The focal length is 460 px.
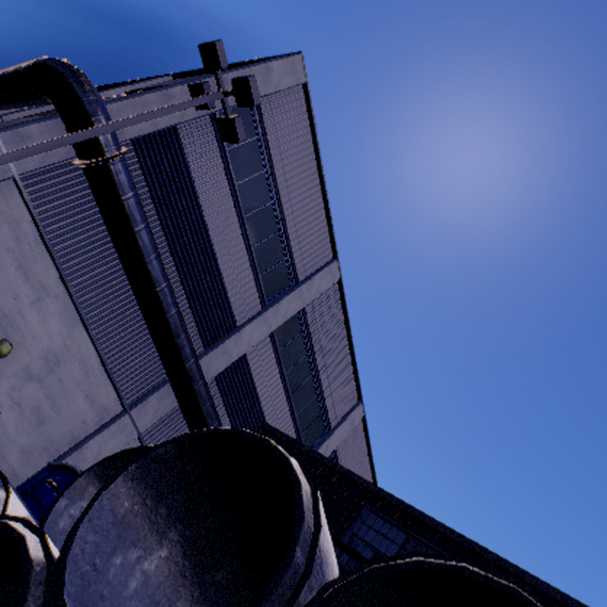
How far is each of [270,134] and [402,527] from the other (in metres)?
12.2

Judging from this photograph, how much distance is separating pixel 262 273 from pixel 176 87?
6.90 meters

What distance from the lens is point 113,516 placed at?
4220mm

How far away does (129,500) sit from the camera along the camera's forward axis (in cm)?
434

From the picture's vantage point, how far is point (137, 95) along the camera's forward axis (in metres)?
11.6

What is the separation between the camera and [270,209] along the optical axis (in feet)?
53.9

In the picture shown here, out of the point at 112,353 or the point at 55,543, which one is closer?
the point at 55,543

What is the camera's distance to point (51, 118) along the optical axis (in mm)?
10252

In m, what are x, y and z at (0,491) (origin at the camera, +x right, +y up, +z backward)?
(-3.55, -2.17, -5.63)

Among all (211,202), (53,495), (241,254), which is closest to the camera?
(53,495)

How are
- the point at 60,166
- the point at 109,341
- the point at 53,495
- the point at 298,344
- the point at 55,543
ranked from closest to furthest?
the point at 55,543 < the point at 53,495 < the point at 60,166 < the point at 109,341 < the point at 298,344

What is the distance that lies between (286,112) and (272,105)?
2.40 ft

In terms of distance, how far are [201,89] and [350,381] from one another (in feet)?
50.1

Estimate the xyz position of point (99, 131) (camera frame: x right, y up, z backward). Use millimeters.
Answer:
(-4248, 3607, -9344)

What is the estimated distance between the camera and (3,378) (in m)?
11.1

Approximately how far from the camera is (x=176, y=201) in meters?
13.4

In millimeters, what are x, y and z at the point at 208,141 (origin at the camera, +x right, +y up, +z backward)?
(-2899, 4953, -13665)

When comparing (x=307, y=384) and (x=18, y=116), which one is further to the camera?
(x=307, y=384)

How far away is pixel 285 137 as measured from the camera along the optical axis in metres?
15.9

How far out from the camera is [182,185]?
527 inches

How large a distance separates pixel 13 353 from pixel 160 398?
14.6ft

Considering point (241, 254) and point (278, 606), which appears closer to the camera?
point (278, 606)

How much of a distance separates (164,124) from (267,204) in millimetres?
4850
